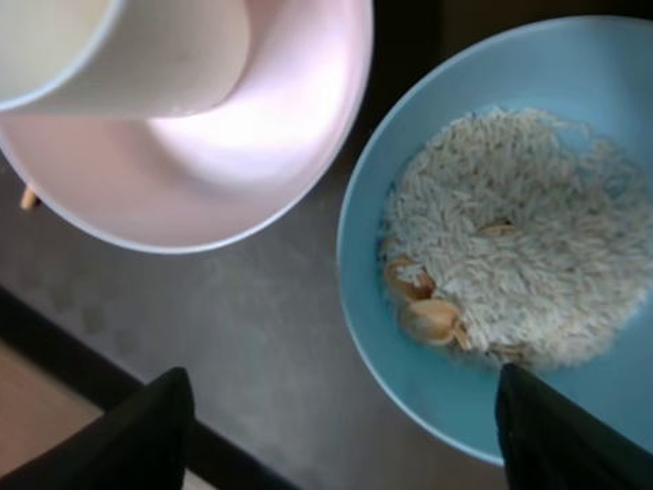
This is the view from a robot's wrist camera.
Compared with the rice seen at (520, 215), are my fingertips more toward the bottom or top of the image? Bottom.
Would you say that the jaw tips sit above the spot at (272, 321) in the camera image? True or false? False.
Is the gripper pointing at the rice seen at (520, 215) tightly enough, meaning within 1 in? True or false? False.
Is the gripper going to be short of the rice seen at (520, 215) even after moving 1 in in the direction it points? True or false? True.
